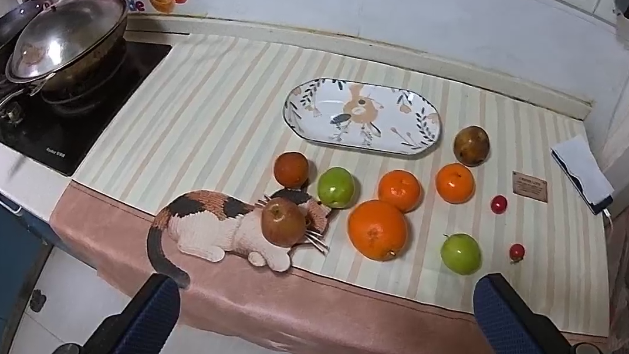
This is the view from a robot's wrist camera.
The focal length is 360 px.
Printed on a clear overhead transparency and flipped over, which side of the green apple at [460, 253] would the brown apple at [281, 221] show up on, left or right?
Answer: Right
Which of the brown apple at [281, 221] or the floral oval plate at [340, 113] would throw a shadow covering more area if both stood equally far from a single light?
Answer: The floral oval plate
Suppose the image is cut in two down the middle and only the right piece is saved. Is the green apple at [460, 253] in the saved piece?
Answer: Yes
